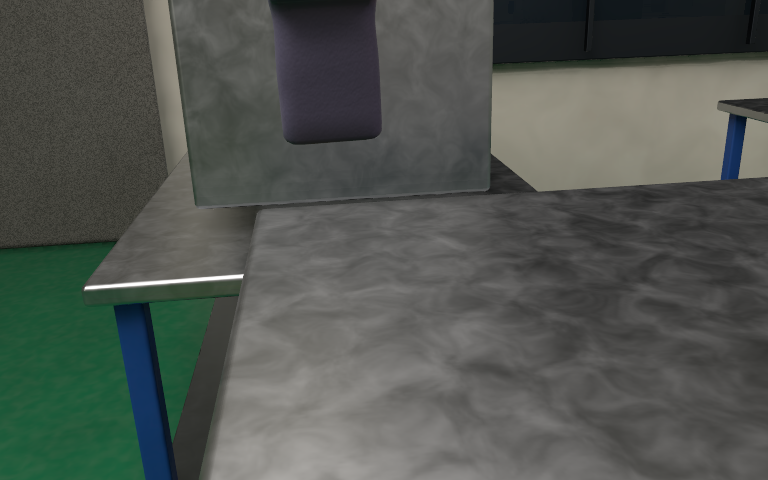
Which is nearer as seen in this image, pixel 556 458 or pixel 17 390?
pixel 556 458

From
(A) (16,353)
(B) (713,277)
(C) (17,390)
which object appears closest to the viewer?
(B) (713,277)

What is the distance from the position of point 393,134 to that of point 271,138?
232mm

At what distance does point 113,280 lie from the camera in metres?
1.118

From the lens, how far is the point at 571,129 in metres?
3.808

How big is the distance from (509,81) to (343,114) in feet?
12.146

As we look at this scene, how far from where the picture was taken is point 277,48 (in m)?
0.135

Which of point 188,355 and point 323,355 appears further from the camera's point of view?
point 188,355

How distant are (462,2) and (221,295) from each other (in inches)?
26.62

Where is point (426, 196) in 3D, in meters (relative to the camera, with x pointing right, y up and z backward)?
(0.096, 0.098, -1.527)

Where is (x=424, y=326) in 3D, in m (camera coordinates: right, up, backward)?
(0.038, -0.082, -0.641)

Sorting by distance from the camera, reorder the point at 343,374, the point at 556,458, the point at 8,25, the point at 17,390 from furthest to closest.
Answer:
1. the point at 8,25
2. the point at 17,390
3. the point at 343,374
4. the point at 556,458

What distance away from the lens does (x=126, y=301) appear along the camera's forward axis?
1.112 metres

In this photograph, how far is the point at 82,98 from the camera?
3.244 m

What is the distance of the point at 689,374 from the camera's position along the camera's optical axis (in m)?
0.545

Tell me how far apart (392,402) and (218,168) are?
86.4cm

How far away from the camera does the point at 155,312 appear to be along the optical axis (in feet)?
8.818

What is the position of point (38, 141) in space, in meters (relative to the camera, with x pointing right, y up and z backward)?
(-1.679, 0.479, -3.287)

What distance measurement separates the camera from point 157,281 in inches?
43.77

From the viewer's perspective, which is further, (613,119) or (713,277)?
(613,119)

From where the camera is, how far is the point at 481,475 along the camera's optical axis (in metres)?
0.439

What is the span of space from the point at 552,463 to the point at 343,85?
37.9 centimetres

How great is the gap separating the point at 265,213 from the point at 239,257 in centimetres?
22.5
